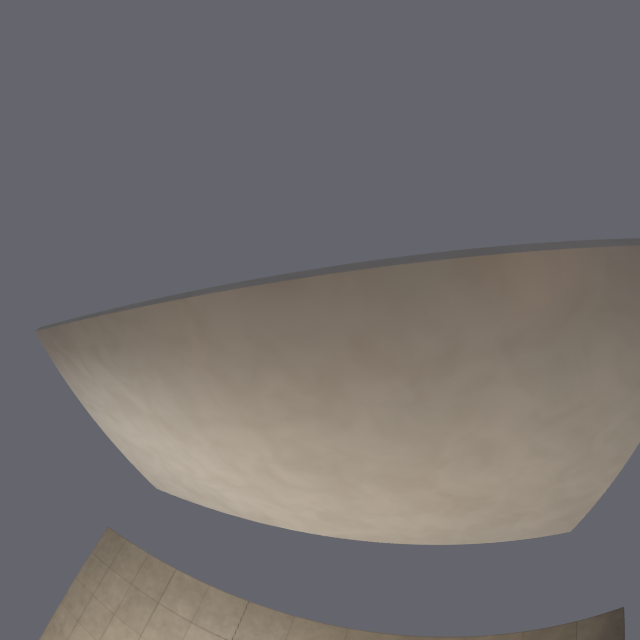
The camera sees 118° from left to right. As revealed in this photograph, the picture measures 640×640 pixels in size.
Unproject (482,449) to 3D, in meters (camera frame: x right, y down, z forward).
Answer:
(0.860, 0.685, 1.386)

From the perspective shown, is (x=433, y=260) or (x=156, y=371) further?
(x=156, y=371)

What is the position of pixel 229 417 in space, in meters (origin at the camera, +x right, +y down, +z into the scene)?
(-0.562, 0.606, 1.806)

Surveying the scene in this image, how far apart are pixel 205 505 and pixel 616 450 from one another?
4.070 meters

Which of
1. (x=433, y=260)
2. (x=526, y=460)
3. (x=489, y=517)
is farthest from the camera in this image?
(x=489, y=517)

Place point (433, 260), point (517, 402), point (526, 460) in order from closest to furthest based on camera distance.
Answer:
1. point (433, 260)
2. point (517, 402)
3. point (526, 460)

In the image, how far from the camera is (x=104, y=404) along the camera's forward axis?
8.113ft

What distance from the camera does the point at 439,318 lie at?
3.553 ft

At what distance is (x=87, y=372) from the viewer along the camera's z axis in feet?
7.336

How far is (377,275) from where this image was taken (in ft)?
3.495

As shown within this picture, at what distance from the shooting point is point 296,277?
1.177 m

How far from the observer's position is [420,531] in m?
2.093

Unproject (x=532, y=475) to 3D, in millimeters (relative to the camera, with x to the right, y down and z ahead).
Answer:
(1294, 947, 1411)

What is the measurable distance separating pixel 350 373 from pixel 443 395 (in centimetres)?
42.9

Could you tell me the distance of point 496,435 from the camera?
4.299 ft

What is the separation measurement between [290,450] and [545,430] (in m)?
1.481

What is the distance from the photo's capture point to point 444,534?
80.81 inches

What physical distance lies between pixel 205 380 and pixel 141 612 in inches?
123.66

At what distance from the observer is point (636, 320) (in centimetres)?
80.1

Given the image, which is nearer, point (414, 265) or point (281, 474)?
point (414, 265)

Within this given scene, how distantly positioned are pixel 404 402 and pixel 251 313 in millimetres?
792

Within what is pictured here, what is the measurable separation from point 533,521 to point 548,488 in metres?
0.604

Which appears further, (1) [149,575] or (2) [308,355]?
(1) [149,575]
